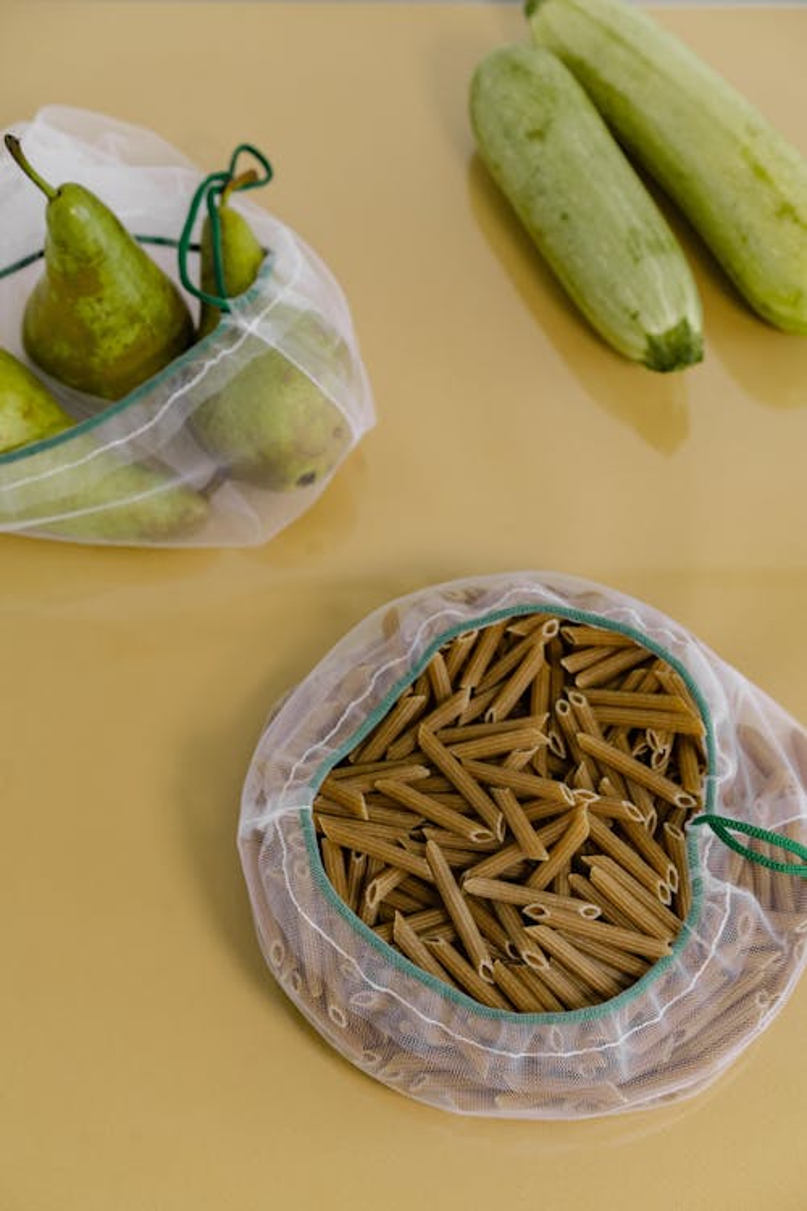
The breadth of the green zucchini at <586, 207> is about 4.5 centimetres.
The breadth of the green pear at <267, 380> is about 5.4 centimetres.
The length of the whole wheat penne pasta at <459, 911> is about 4.7 centimetres.
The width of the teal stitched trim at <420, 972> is 12.5 centimetres.
